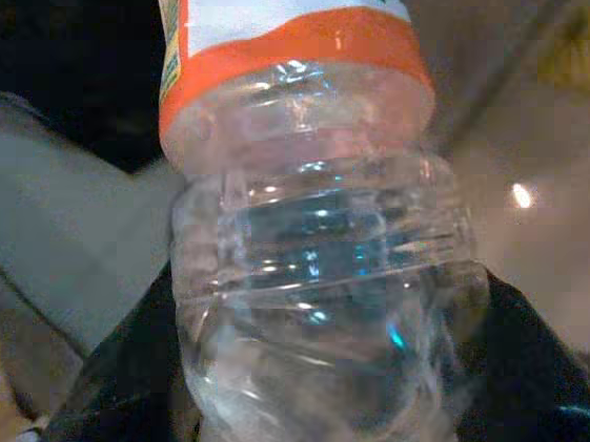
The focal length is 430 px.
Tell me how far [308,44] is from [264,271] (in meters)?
0.036

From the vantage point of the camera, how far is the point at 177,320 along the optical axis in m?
0.070

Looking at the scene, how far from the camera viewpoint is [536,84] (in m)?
0.877

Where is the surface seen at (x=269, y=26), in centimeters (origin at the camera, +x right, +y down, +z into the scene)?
(-0.4, -3.1, 6.9)

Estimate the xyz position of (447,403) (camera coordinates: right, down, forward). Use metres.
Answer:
(0.024, 0.029, 0.068)

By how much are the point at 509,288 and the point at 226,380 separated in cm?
5.3

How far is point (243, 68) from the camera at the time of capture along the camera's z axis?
68 mm

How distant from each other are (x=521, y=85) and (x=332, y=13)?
0.916m

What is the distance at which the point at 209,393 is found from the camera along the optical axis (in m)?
0.066

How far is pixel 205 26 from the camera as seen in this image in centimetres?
7.2

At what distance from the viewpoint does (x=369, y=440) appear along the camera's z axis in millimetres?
65

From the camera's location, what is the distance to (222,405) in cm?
6.6

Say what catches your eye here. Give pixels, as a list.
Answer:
- clear plastic bottle (317,268)

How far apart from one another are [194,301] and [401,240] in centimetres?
3.4

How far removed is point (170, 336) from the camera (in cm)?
6.9
